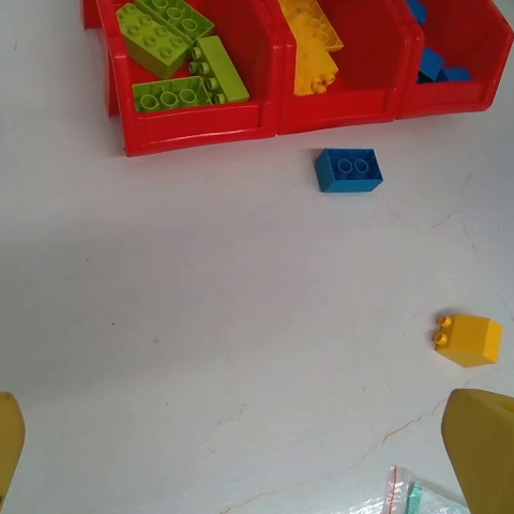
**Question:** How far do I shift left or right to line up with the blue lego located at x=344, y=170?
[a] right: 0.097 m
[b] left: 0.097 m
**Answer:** [a] right: 0.097 m

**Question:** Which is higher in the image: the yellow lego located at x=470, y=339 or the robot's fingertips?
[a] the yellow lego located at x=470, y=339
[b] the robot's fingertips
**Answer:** [a] the yellow lego located at x=470, y=339

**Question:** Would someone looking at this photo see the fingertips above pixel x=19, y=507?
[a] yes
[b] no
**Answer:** [a] yes

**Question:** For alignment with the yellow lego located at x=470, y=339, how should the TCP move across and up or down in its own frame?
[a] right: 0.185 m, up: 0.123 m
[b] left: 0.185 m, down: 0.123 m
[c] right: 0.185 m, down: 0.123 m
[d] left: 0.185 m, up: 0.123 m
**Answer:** [c] right: 0.185 m, down: 0.123 m

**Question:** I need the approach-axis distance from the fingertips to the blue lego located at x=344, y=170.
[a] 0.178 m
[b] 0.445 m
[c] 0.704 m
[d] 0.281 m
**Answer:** [d] 0.281 m

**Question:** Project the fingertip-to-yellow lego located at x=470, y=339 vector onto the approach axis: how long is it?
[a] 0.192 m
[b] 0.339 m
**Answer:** [a] 0.192 m

